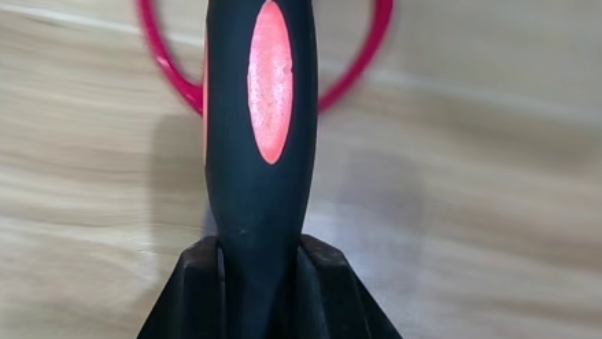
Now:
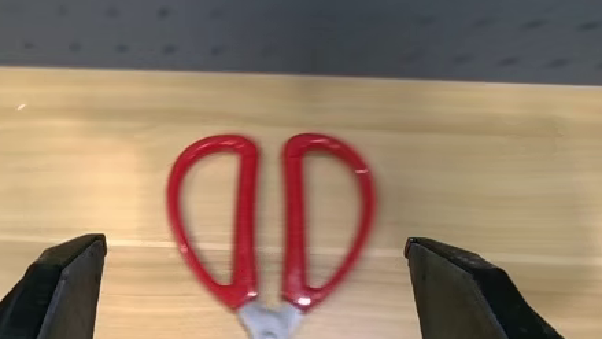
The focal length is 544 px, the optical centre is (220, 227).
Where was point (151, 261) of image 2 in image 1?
[108, 46]
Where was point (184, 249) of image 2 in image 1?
[151, 39]
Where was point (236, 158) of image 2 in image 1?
out of view
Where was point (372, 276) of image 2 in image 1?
[369, 102]
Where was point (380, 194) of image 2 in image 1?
[396, 8]
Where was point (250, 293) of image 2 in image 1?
hidden
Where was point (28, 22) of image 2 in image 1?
out of view
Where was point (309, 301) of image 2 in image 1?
hidden
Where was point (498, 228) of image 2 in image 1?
[525, 69]
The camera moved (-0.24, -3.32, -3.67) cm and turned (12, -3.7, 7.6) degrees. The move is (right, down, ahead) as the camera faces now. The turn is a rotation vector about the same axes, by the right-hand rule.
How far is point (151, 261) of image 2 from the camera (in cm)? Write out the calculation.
Match in image 1: (108, 46)
Lens distortion: small
Without the rotation = (108, 46) rotated by (-12, 3.7, -7.6) degrees = (134, 180)
Disparity in y = 180 − 261 = -81 px
Pixels from centre = 180 − 227 = -47 px
Depth = (focal length × move down − pixels from centre × move ahead) / disparity = (544 × (-3.32) − (-47) × (-3.67)) / (-81) = (-1806.08 − 172.49) / (-81) = -1978.57 / (-81) = 24.4 cm
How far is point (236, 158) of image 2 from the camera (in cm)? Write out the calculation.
Match in image 1: out of view, so can't triangulate
Depth by eye ≈ 26.2 cm
